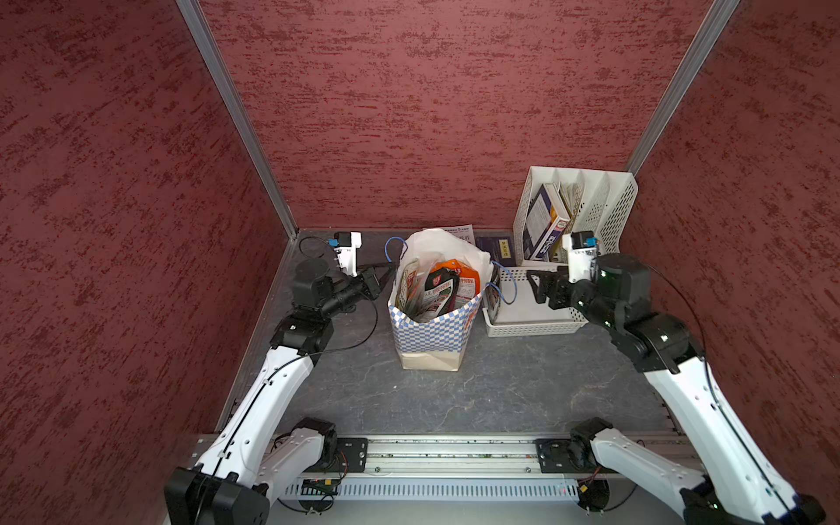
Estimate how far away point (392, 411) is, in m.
0.819
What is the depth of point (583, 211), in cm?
116.4
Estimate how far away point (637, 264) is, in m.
0.460
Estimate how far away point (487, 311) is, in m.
0.921
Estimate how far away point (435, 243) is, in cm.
87.9
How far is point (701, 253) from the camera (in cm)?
79.2
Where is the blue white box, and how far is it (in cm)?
(547, 217), 98.6 cm
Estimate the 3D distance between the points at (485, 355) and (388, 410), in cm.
30.7
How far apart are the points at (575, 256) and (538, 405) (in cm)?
46.8
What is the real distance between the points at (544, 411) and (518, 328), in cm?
22.2
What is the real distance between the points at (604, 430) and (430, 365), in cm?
41.9
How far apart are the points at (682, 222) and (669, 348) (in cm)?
59.2
